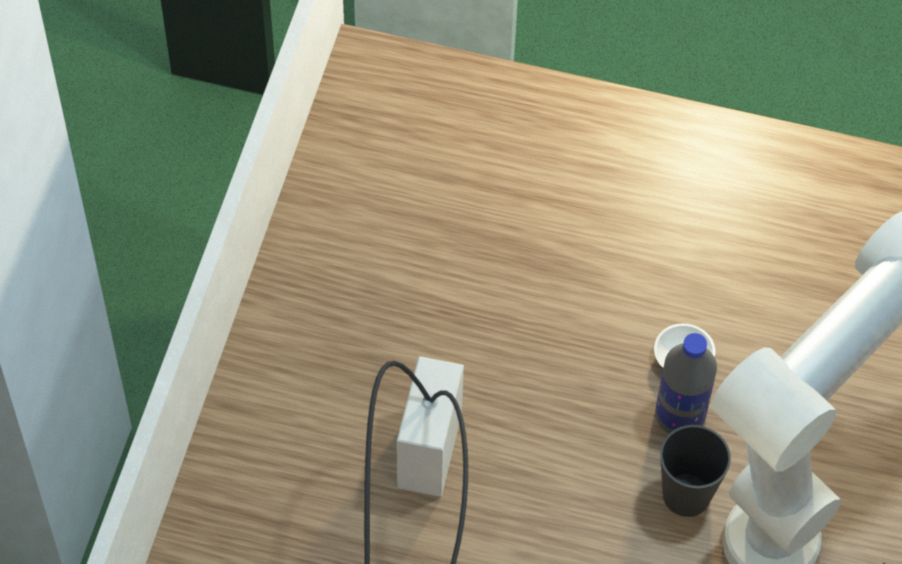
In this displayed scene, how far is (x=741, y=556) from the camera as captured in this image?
9.667 feet

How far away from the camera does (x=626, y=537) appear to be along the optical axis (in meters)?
2.996

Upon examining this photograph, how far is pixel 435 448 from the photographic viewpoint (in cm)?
290.9

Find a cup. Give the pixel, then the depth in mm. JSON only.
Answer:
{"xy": [693, 468], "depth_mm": 3028}

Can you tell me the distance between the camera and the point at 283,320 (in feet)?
10.359

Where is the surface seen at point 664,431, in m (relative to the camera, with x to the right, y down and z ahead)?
(0.283, 0.197, 3.078)

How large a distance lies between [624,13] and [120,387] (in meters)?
1.277

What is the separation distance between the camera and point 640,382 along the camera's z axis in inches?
122.65

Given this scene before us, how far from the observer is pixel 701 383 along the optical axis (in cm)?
296.0

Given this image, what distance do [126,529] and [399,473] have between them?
14.60 inches

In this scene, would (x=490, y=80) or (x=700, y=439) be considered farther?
(x=490, y=80)

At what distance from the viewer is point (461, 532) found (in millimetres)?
2719

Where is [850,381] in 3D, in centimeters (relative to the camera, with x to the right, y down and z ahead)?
(53.5, 13.4, 312.1)

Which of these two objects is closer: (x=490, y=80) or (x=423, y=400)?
(x=423, y=400)

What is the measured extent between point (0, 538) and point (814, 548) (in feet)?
4.607

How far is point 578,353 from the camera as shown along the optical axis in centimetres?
313.7

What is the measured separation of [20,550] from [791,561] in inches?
54.14

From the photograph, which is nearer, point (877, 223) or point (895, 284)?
point (895, 284)
